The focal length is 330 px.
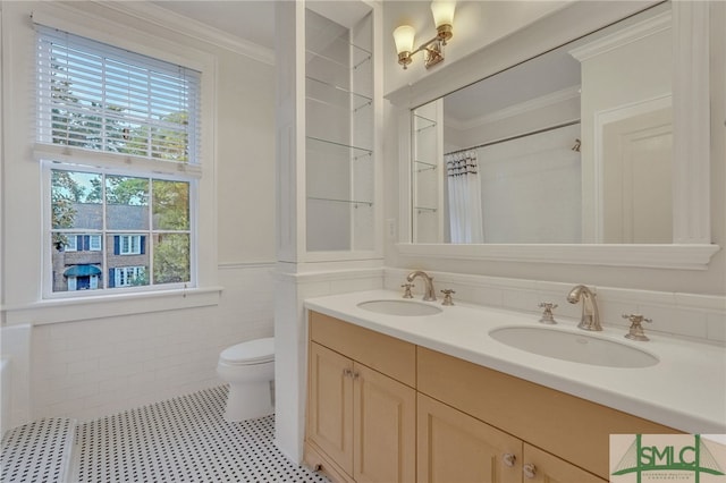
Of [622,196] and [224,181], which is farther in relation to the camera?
[224,181]

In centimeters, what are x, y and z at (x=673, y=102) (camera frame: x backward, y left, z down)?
(-100, -94, -42)

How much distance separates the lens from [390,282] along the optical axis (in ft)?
6.36

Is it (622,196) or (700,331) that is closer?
(700,331)

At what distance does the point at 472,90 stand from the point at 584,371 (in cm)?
131

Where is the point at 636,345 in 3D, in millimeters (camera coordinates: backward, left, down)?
(-929, -773, 293)

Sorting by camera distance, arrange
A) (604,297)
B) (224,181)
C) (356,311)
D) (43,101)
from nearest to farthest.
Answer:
(604,297) → (356,311) → (43,101) → (224,181)

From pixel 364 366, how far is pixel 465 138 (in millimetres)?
1151

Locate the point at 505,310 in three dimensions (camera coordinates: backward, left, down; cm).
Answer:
(-136, -59, 28)

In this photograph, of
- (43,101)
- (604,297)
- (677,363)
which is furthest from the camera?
(43,101)

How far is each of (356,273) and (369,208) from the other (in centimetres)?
42

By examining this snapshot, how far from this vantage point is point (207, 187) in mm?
2469

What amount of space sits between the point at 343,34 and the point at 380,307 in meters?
1.70

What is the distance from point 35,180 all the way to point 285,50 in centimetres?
161

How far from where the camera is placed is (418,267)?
5.92 ft

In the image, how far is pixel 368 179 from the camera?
6.60 feet

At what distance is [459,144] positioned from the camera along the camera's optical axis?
1.63 metres

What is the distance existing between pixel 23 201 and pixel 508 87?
262cm

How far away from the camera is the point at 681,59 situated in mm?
982

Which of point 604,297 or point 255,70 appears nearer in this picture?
point 604,297

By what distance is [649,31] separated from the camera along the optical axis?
106 centimetres

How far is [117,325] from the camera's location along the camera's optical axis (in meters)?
2.13

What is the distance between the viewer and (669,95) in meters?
1.01
